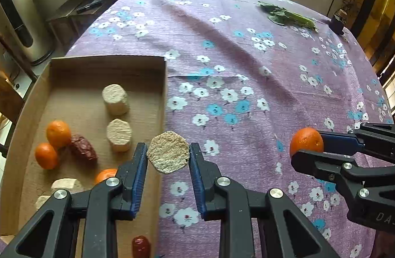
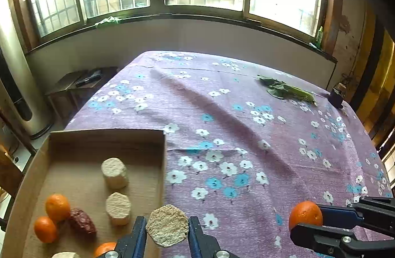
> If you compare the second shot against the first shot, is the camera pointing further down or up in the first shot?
Down
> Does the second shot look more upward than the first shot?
Yes
